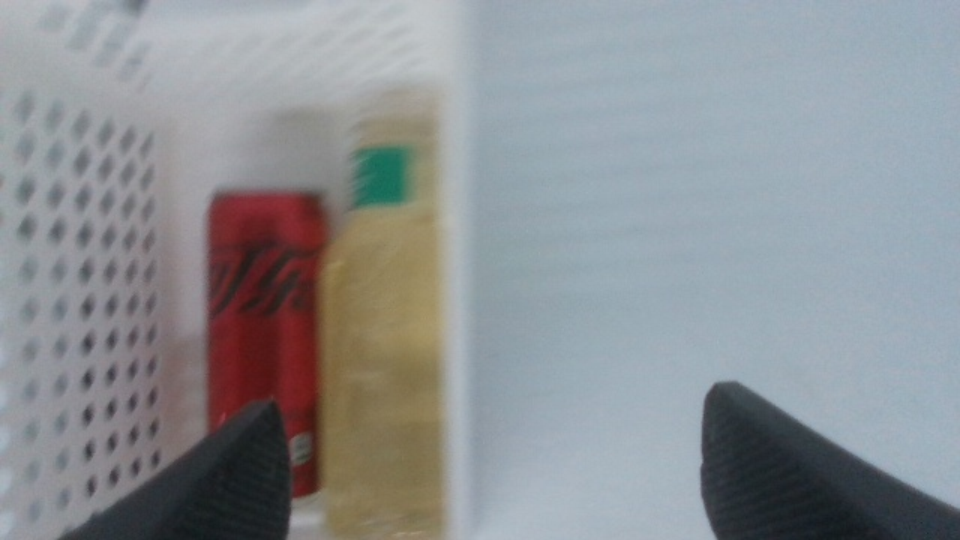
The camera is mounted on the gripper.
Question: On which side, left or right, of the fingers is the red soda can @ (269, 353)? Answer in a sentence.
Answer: The red soda can @ (269, 353) is positioned to the gripper's left.

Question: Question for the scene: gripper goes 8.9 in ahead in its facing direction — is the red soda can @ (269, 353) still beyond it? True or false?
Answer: False.

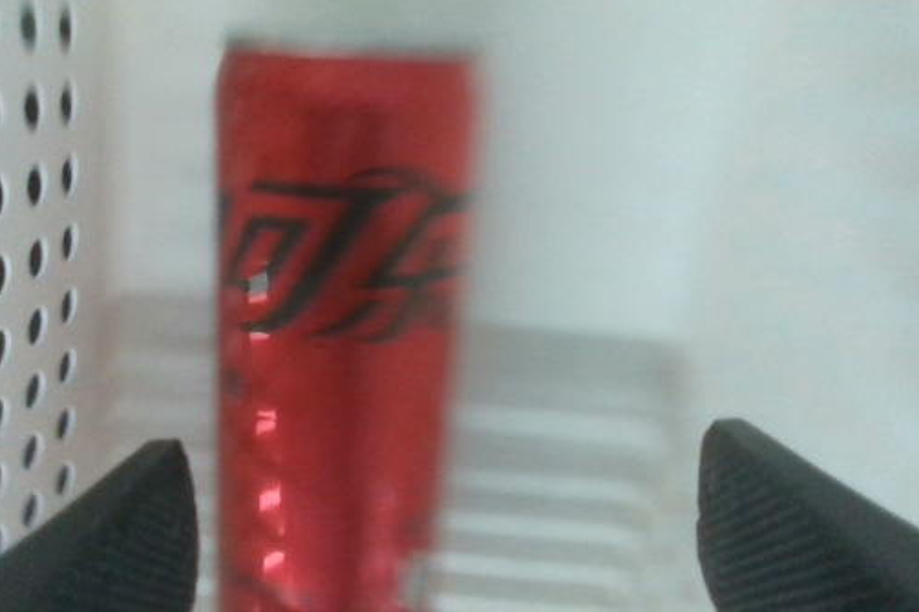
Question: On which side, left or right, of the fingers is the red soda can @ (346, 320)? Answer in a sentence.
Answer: The red soda can @ (346, 320) is positioned to the gripper's left.

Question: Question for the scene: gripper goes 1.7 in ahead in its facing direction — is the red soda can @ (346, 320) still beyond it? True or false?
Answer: True.

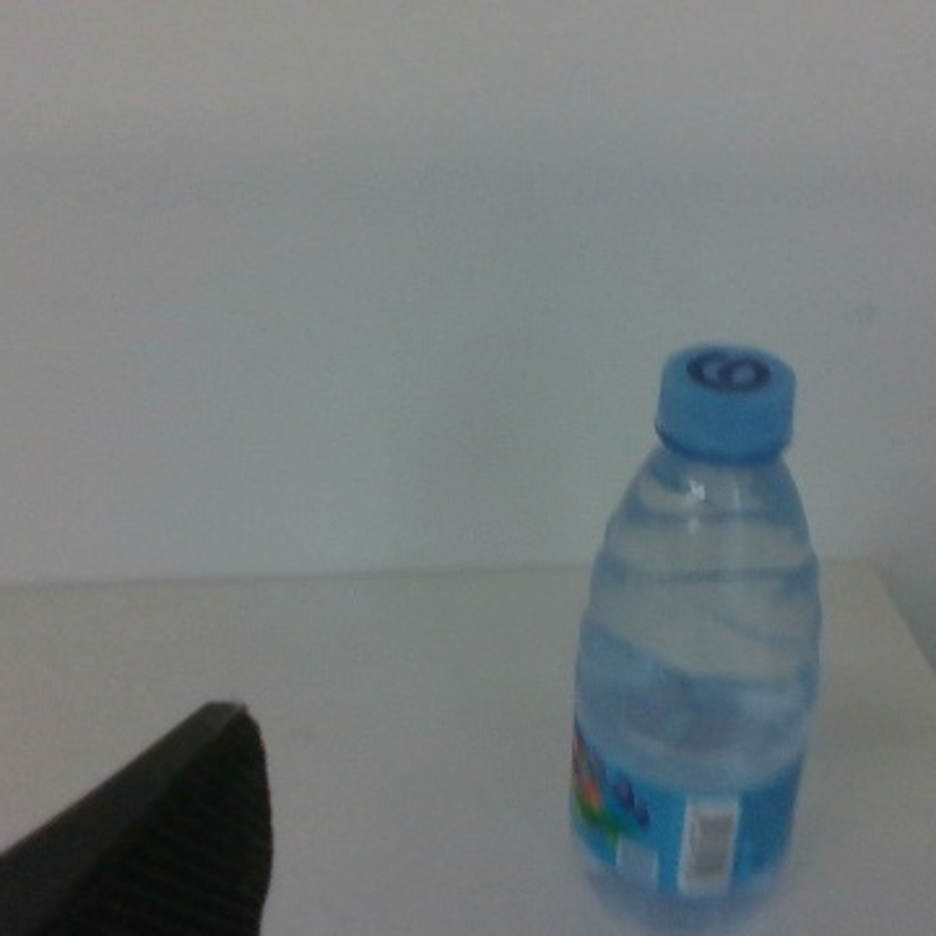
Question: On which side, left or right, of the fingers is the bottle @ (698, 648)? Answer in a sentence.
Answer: The bottle @ (698, 648) is positioned to the gripper's right.

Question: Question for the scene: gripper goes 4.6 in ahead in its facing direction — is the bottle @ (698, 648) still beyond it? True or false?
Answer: True.

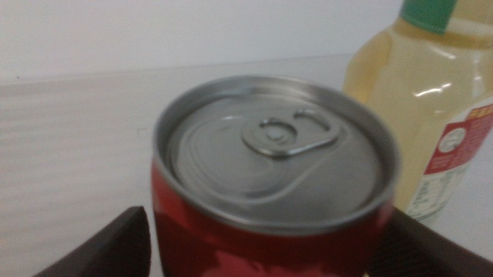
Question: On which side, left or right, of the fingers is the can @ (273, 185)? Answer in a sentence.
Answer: The can @ (273, 185) is positioned to the gripper's right.

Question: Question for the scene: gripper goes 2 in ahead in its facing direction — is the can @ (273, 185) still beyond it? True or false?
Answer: True.

